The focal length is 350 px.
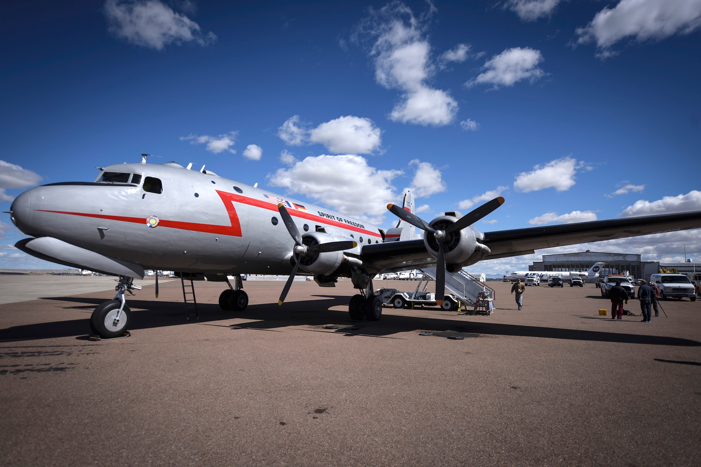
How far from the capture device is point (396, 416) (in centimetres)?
410

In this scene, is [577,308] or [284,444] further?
[577,308]

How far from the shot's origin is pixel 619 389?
5.15m

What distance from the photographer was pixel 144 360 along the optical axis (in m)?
6.53

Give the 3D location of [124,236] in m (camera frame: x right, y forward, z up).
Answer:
(-5.30, 8.23, -0.07)

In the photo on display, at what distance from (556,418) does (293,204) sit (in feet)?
35.1

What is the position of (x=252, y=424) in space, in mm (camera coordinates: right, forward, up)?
(-1077, 3848, -2101)

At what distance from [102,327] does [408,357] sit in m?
7.19

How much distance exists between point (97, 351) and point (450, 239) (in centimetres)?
883

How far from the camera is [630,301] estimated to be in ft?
89.3

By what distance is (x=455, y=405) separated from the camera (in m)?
4.45

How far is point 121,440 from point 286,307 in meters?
15.4

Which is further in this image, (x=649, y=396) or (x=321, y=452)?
(x=649, y=396)

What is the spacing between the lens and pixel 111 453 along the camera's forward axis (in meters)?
3.20

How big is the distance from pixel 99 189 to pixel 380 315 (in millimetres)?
9678

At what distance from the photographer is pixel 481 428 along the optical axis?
380 centimetres

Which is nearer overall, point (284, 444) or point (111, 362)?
point (284, 444)

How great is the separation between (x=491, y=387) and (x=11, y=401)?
642cm

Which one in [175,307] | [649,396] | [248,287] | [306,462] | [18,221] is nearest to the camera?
[306,462]

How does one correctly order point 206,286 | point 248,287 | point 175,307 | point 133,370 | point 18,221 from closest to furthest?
point 133,370 < point 18,221 < point 175,307 < point 248,287 < point 206,286

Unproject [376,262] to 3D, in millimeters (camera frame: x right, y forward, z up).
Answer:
(928, 12609, -1036)

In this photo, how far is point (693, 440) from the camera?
356 cm

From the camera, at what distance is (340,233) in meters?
14.7
